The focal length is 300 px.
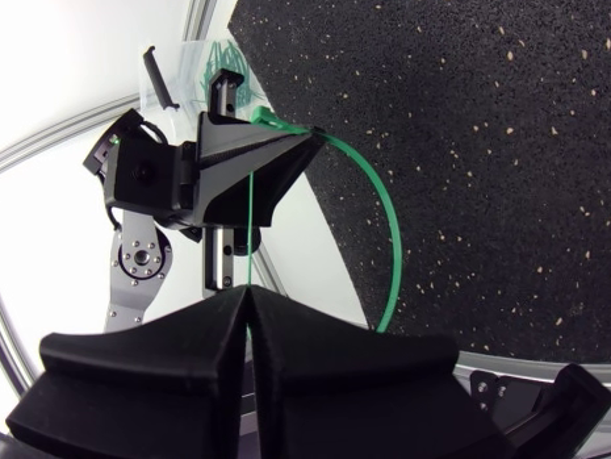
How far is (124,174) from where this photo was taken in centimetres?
16.1

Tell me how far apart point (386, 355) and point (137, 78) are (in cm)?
82.5

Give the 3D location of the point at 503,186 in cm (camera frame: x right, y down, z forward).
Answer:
(17.4, -3.3, 21.5)

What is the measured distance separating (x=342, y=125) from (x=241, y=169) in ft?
0.78

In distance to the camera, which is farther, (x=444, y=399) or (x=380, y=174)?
(x=380, y=174)

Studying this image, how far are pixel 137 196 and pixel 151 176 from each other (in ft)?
0.06

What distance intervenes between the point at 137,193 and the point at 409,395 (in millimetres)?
184

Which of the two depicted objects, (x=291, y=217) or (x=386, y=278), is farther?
(x=291, y=217)

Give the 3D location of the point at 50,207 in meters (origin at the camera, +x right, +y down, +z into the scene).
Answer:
(-0.650, -0.050, 0.563)

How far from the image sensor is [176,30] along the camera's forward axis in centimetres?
52.0

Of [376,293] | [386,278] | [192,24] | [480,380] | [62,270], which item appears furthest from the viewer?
[62,270]

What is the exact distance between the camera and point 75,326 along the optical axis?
56.8 cm

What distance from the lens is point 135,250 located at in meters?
0.22

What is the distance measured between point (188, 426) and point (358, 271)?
0.44 m

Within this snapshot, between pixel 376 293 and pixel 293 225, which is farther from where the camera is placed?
pixel 293 225

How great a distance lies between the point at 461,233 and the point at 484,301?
82 millimetres

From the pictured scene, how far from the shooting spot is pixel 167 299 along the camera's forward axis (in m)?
0.70

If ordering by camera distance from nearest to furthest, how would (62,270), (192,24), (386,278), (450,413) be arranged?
1. (450,413)
2. (386,278)
3. (192,24)
4. (62,270)

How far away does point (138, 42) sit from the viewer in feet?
1.59

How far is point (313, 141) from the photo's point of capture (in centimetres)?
13.0

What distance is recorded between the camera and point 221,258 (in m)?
0.18

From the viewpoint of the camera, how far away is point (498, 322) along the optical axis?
266mm

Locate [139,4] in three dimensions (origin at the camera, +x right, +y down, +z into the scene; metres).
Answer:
(-0.290, -0.426, 0.377)
